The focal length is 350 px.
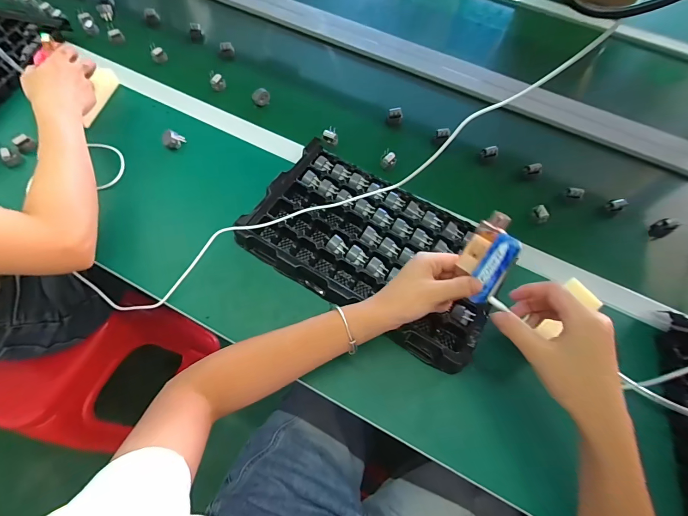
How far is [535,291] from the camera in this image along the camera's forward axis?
34.6cm

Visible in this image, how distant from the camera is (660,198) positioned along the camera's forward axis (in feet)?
2.744

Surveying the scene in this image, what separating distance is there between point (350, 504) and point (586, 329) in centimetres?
38.1

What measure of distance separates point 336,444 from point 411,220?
386mm

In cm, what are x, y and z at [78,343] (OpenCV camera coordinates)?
(-51.7, 16.6, 68.4)

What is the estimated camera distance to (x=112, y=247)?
0.620 m

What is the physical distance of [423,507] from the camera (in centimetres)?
51.8

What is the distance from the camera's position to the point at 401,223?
0.519 metres

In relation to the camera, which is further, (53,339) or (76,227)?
(53,339)

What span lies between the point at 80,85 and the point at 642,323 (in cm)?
89.0

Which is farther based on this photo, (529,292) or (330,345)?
(330,345)

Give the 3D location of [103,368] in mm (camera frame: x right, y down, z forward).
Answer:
(-504, 232, 736)

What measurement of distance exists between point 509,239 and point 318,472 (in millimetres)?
421

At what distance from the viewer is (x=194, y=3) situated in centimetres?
143.1

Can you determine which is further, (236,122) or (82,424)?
(82,424)

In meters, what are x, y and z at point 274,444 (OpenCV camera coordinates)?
(-0.108, 0.290, 0.546)

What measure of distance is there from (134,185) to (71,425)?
0.510 m

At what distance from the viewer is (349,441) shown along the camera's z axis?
588 mm

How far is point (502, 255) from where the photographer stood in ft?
1.190

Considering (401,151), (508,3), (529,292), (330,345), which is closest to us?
(529,292)

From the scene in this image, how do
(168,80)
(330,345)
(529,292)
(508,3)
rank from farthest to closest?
(508,3), (168,80), (330,345), (529,292)

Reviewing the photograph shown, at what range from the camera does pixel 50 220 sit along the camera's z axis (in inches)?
16.42

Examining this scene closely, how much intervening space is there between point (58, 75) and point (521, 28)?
41.94 inches
